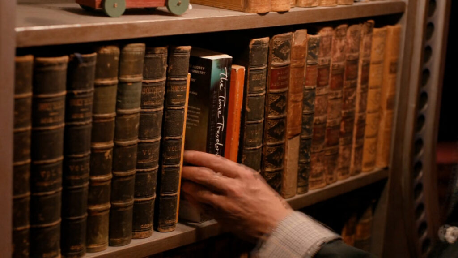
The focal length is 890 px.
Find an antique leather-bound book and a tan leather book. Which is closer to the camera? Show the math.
Antique leather-bound book: pixel (102, 148), depth ≈ 98.1 cm
Tan leather book: pixel (294, 112), depth ≈ 117.3 cm
Depths: 98.1 < 117.3
Answer: antique leather-bound book
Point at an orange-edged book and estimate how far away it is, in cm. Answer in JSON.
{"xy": [234, 111], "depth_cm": 109.3}
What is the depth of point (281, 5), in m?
1.10
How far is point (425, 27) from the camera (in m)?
1.32
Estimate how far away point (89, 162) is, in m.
0.97
